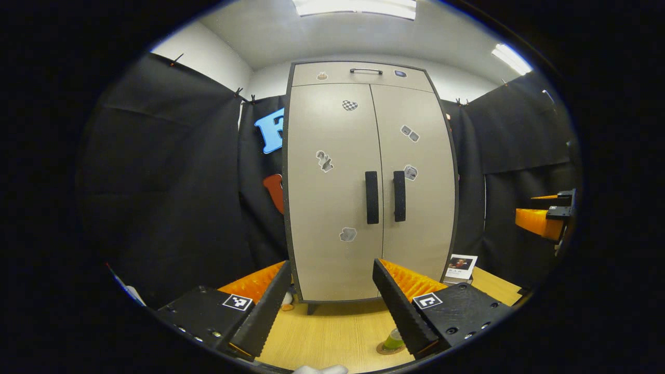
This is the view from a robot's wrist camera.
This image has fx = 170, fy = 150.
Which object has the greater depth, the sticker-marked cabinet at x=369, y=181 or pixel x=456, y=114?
pixel x=456, y=114
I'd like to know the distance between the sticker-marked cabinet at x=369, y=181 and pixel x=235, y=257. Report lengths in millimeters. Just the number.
966
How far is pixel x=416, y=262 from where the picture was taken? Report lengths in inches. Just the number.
16.8
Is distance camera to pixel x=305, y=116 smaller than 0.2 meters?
no
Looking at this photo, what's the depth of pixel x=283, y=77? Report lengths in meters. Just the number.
1.224
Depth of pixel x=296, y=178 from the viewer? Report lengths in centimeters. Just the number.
42.4
